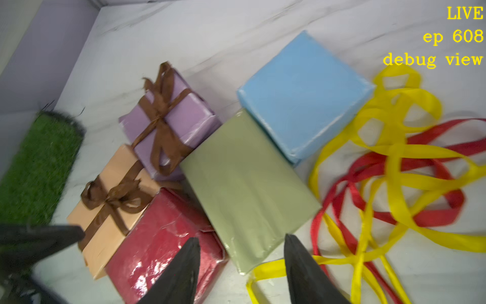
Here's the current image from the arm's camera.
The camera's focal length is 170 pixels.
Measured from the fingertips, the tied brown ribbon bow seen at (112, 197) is 28.6 cm away.
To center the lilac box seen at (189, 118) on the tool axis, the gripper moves 8.1 cm left and 0.8 cm up.
